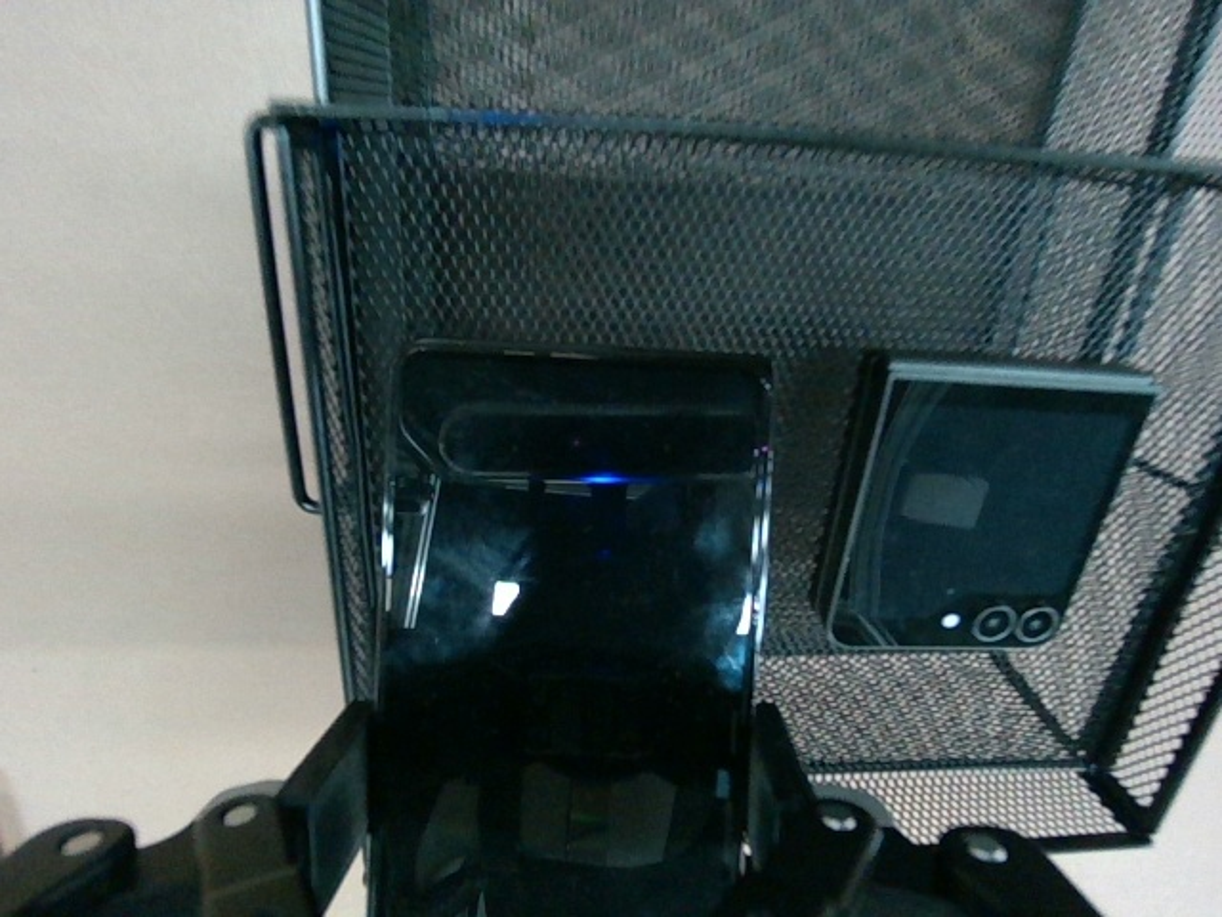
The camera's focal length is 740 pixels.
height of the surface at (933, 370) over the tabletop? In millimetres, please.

139 mm

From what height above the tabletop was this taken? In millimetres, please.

299 mm

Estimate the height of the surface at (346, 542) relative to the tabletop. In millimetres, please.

130 mm

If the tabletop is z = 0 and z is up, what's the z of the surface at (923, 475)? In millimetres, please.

140 mm

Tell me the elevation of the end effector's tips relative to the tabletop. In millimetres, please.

173 mm

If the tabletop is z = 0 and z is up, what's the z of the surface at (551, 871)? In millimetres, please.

203 mm

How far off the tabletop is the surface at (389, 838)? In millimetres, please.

196 mm

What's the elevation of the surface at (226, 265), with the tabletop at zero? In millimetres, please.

0 mm

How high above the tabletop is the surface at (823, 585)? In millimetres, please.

136 mm

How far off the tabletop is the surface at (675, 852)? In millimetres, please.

204 mm

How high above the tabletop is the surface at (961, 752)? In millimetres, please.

119 mm

